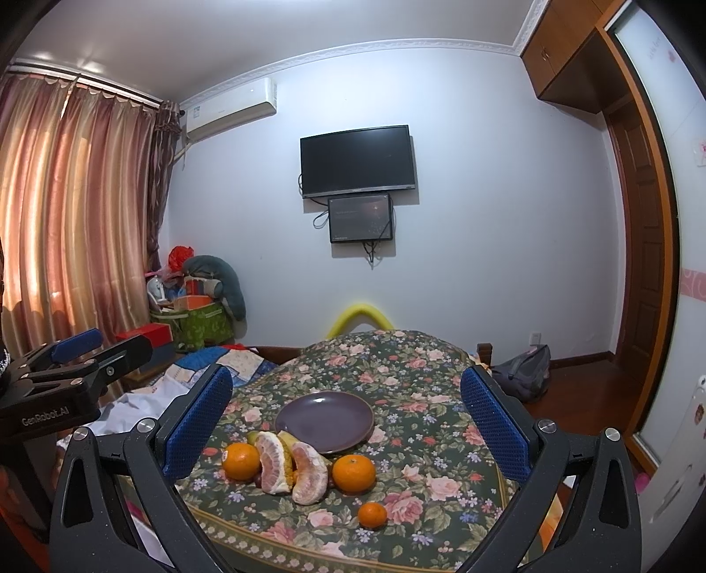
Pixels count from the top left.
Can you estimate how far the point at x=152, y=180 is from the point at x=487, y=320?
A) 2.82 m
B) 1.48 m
A
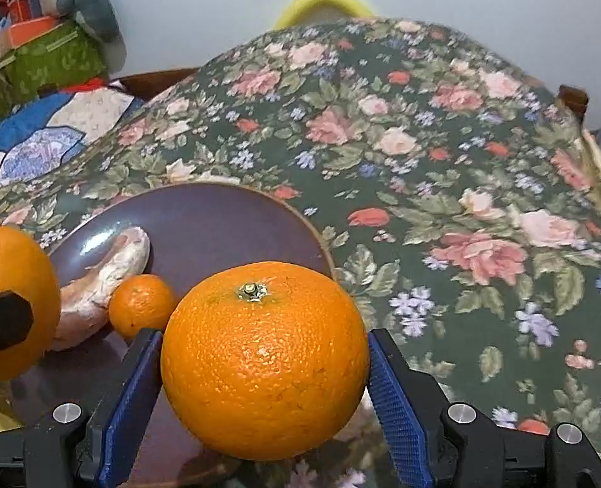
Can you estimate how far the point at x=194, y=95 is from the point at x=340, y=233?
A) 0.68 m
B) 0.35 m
B
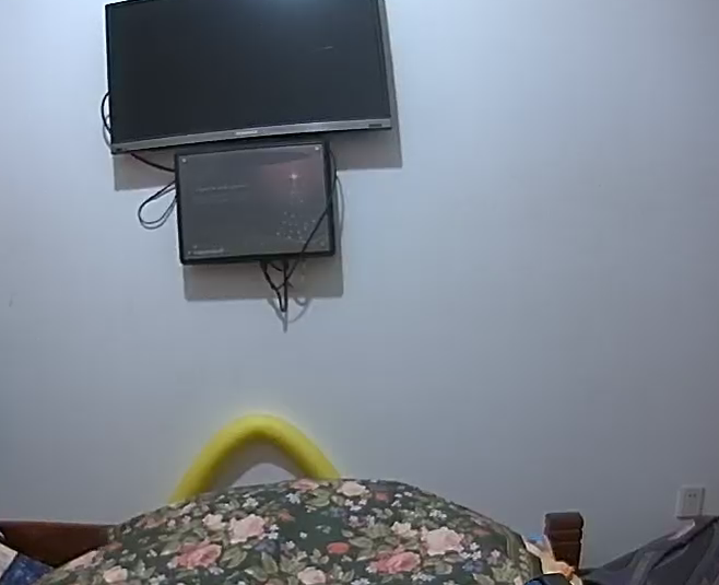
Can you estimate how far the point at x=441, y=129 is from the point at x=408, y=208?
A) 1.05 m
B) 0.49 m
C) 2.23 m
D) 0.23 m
D
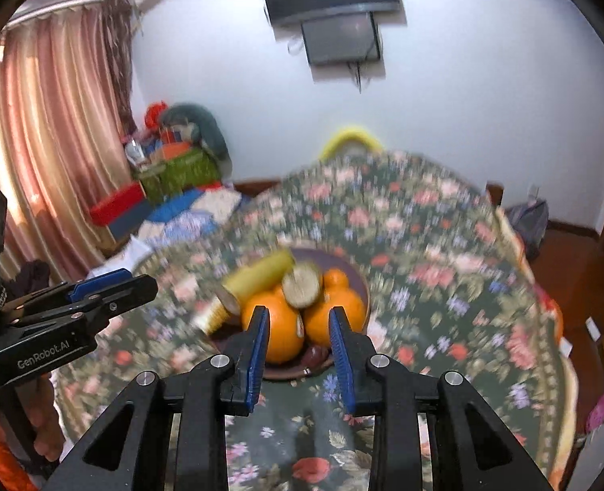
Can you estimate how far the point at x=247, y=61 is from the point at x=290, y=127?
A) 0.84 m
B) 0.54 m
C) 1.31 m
B
